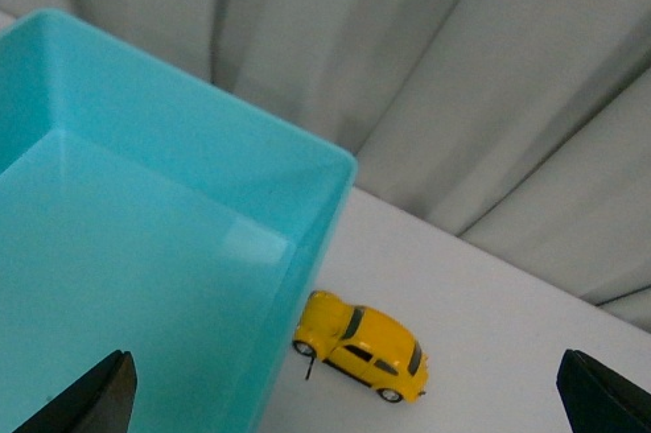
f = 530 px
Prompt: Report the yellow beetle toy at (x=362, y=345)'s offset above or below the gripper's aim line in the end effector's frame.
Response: down by 16.7 cm

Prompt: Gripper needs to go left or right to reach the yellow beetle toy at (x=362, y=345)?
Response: right

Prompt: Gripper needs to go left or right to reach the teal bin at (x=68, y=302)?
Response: left

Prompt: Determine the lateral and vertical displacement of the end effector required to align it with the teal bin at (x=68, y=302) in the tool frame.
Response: left by 15.5 cm and down by 13.6 cm

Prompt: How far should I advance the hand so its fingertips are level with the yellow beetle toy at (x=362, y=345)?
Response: 19.6 cm

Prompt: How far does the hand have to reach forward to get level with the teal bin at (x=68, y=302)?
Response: 20.1 cm

